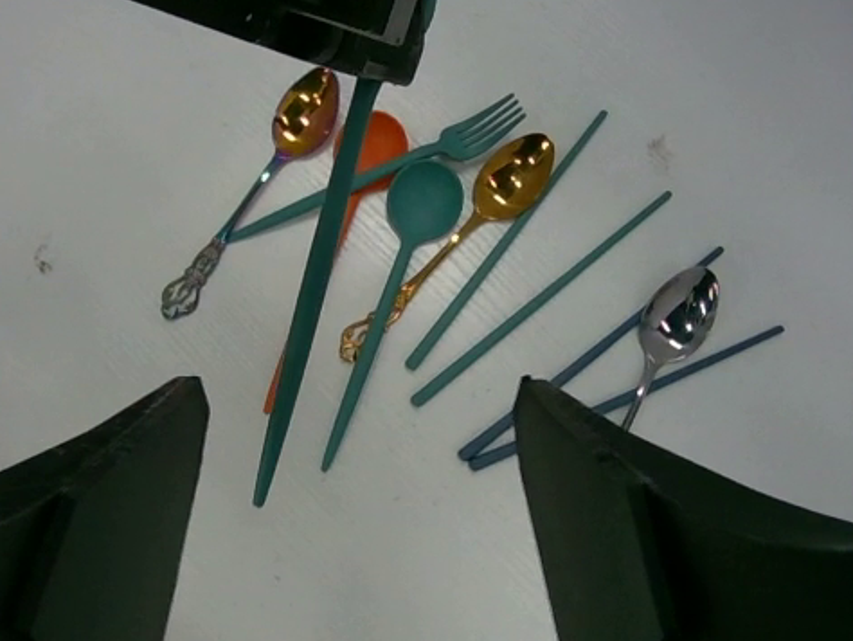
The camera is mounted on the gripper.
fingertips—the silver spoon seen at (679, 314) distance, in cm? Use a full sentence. The silver spoon seen at (679, 314) lies roughly 27.4 centimeters from the fingertips.
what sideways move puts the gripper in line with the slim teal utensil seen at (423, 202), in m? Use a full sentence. The lateral move that lines the hand up with the slim teal utensil seen at (423, 202) is 0.036 meters to the right.
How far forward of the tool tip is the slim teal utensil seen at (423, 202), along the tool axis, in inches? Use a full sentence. The slim teal utensil seen at (423, 202) lies ahead of the gripper tips, along the gripper axis, by 8.2 inches.
